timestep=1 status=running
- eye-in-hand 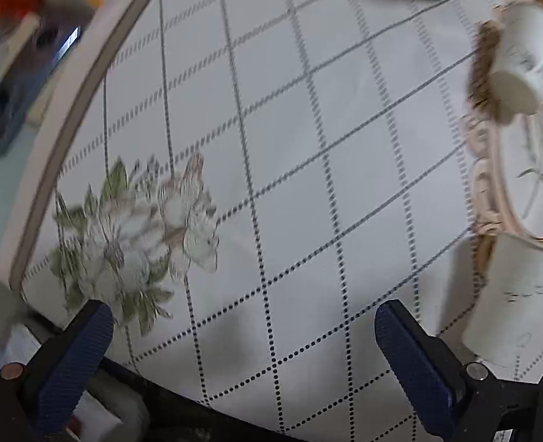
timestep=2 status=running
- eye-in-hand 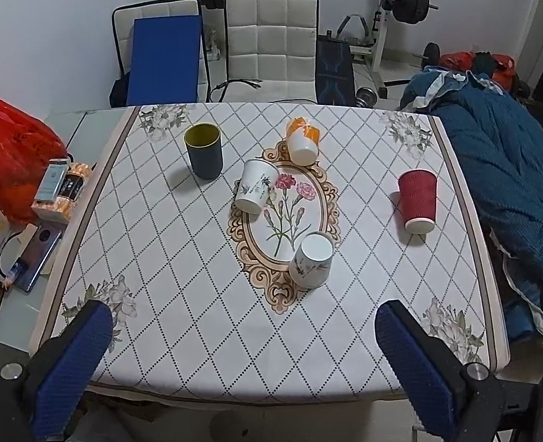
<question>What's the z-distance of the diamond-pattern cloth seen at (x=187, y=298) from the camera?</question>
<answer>Approximately 54.9 cm.</answer>
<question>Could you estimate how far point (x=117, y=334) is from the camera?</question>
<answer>Around 50.2 cm.</answer>
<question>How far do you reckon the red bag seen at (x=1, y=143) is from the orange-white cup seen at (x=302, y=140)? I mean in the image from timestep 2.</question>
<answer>It comes to 68.2 cm.</answer>
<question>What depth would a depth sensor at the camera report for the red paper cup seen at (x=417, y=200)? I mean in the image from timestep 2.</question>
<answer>It's roughly 60.4 cm from the lens.</answer>
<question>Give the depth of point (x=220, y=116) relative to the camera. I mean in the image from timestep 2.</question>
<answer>The depth is 81.5 cm.</answer>
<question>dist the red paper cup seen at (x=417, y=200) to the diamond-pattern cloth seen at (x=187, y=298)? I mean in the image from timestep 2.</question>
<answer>My estimate is 47.8 cm.</answer>
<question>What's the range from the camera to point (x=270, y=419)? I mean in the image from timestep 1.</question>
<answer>It's about 23.5 cm away.</answer>
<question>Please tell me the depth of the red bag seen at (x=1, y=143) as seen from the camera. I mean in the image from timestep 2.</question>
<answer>52.0 cm, roughly.</answer>
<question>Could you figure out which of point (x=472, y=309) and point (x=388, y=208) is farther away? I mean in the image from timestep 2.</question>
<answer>Point (x=388, y=208) lies farther out.</answer>
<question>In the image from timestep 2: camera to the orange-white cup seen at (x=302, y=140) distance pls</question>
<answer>It's about 68.0 cm away.</answer>
